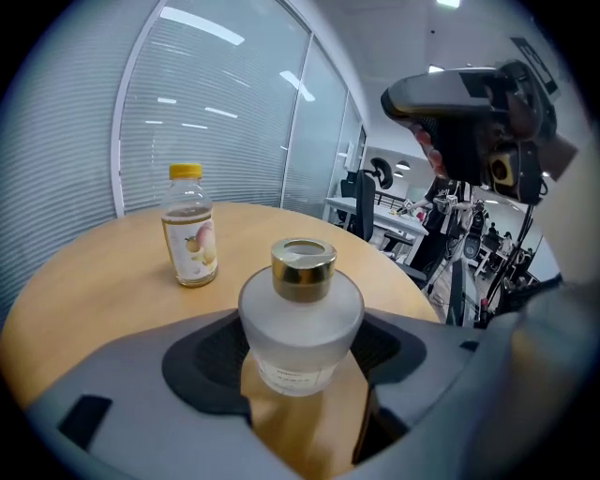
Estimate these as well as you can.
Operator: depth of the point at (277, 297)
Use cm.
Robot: 6.2
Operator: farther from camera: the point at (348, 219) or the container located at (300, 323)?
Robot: point at (348, 219)
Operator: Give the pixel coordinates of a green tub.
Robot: no green tub in this image
